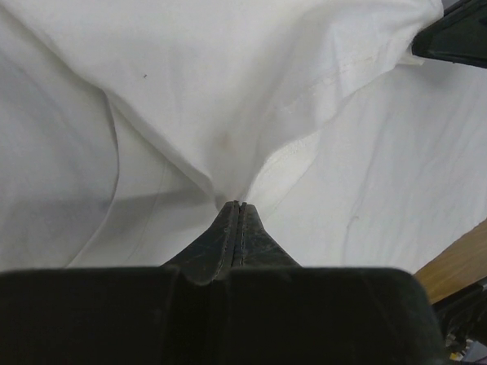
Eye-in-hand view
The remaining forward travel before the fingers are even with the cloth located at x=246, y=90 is 1.9 in.
